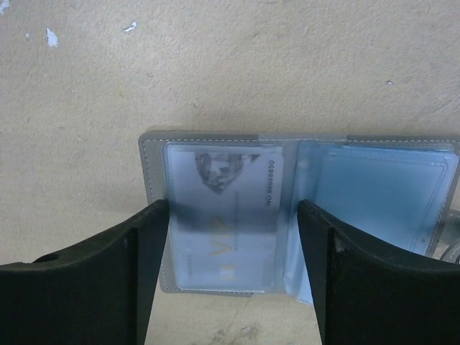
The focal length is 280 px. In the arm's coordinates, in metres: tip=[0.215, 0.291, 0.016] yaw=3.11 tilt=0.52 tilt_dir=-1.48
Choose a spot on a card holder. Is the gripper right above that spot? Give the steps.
Card holder: pixel (150, 172)
Spot straight below the gripper: (232, 205)
Gap right in the picture ≈ -0.044 m
Gap up in the picture ≈ 0.016 m
Picture right, in the arm's axes = (cos(yaw), sin(yaw)) = (cos(3.11), sin(3.11)) = (-1.000, 0.032)
Picture up, in the arm's axes = (-sin(yaw), cos(yaw)) = (-0.032, -1.000)
Move = gap right · picture right + gap up · picture up = -0.044 · (-1.000, 0.032) + 0.016 · (-0.032, -1.000) = (0.043, -0.017) m
New position = tip + move = (0.215, 0.291) + (0.043, -0.017) = (0.258, 0.274) m
Distance to move = √(0.043² + (-0.017)²) = 0.046 m
Lined up (within 0.02 m)? 0.046 ≥ 0.02, so no
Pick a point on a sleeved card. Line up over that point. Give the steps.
Sleeved card: pixel (230, 180)
Spot straight below the gripper: (232, 205)
Gap right in the picture ≈ -0.001 m
Gap up in the picture ≈ 0.014 m
Picture right, in the arm's axes = (cos(yaw), sin(yaw)) = (cos(3.11), sin(3.11)) = (-1.000, 0.032)
Picture up, in the arm's axes = (-sin(yaw), cos(yaw)) = (-0.032, -1.000)
Move = gap right · picture right + gap up · picture up = -0.001 · (-1.000, 0.032) + 0.014 · (-0.032, -1.000) = (0.001, -0.014) m
New position = tip + move = (0.215, 0.291) + (0.001, -0.014) = (0.216, 0.277) m
Distance to move = √(0.001² + (-0.014)²) = 0.014 m
Lined up already (within 0.02 m)? 0.014 < 0.02, so yes
